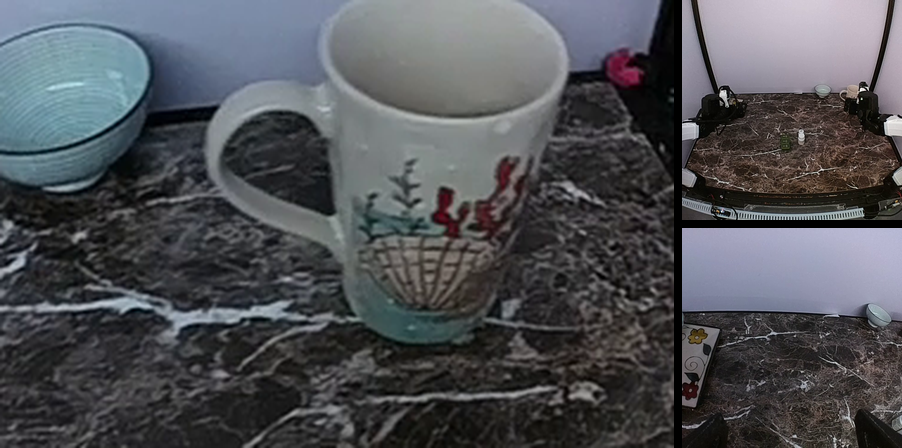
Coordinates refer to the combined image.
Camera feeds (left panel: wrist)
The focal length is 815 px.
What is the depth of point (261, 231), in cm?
41.5
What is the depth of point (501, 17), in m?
0.32
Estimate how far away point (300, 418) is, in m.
0.33
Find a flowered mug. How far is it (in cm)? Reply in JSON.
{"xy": [430, 162], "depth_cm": 27.8}
